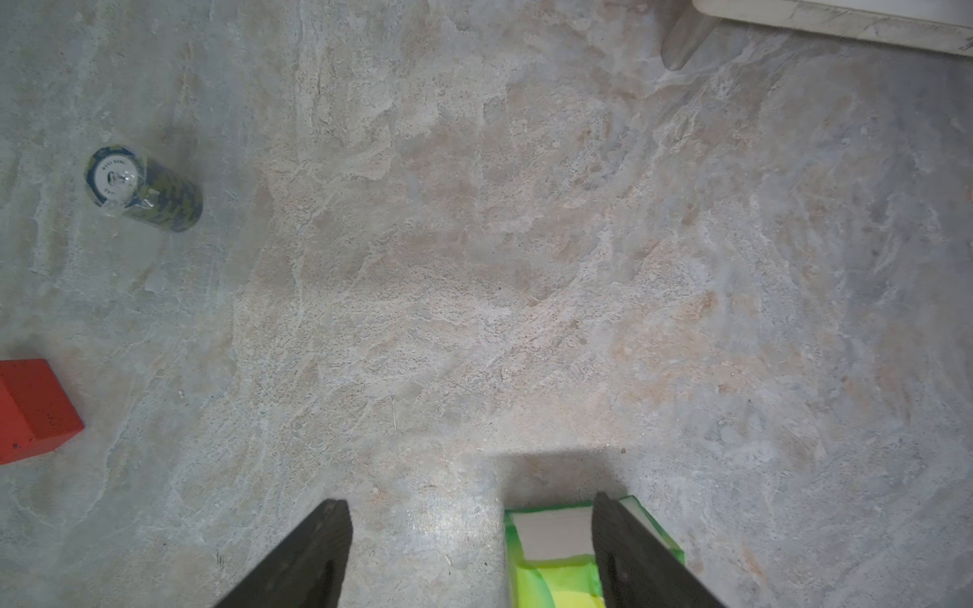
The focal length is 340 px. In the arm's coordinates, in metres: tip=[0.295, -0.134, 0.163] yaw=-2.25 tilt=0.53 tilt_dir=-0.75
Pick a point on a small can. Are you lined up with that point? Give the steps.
Small can: at (142, 189)
Spot straight below the gripper: (466, 404)
Gap right in the image ≈ -0.198 m
Gap up in the image ≈ 0.131 m
Image right, in the arm's axes = (cos(yaw), sin(yaw)) = (cos(-2.25), sin(-2.25)) = (-0.628, -0.778)
Image up, in the arm's axes = (-sin(yaw), cos(yaw)) = (0.778, -0.628)
Move = gap right × image right + gap up × image up = -0.198 × (-0.628, -0.778) + 0.131 × (0.778, -0.628) = (0.226, 0.072) m
Goal = tip + move = (0.295, -0.134) + (0.226, 0.072) = (0.521, -0.062) m
Distance to move = √(0.226² + 0.072²) = 0.237 m
Lined up (within 0.02 m)? 0.237 ≥ 0.02, so no
